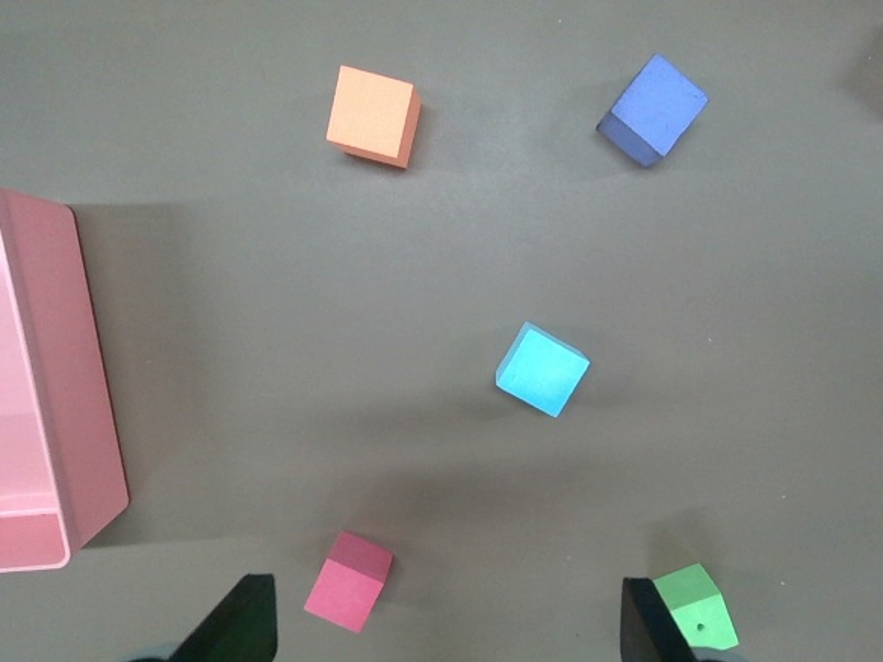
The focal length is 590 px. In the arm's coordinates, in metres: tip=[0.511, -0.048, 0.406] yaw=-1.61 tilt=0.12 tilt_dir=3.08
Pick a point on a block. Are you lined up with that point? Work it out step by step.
Block: at (542, 369)
Where the gripper would land: (478, 346)
Offset right in the picture ~ 0.055 m
Offset up in the picture ~ -0.011 m
Picture right, in the arm's axes = (cos(yaw), sin(yaw)) = (cos(-1.61), sin(-1.61)) = (-0.039, -0.999)
Picture up, in the arm's axes = (-sin(yaw), cos(yaw)) = (0.999, -0.039)
Move = offset right * picture right + offset up * picture up = 0.055 * (-0.039, -0.999) + (-0.011) * (0.999, -0.039) = (-0.013, -0.055) m
New position = tip + move = (0.511, -0.048) + (-0.013, -0.055) = (0.498, -0.103) m
Length of the move = sqrt((-0.013)**2 + (-0.055)**2) = 0.057 m
Lined up (within 0.02 m)? 0.057 >= 0.02, so no
